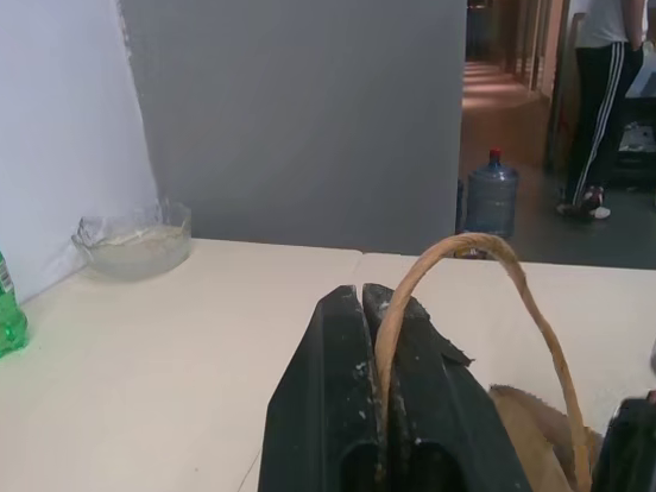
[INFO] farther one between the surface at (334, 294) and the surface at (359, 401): The surface at (334, 294)
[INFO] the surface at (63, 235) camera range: 65 cm
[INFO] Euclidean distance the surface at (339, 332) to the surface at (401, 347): 1 cm
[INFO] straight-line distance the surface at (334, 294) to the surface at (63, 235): 68 cm
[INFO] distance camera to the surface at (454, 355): 7 cm
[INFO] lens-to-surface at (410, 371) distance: 7 cm
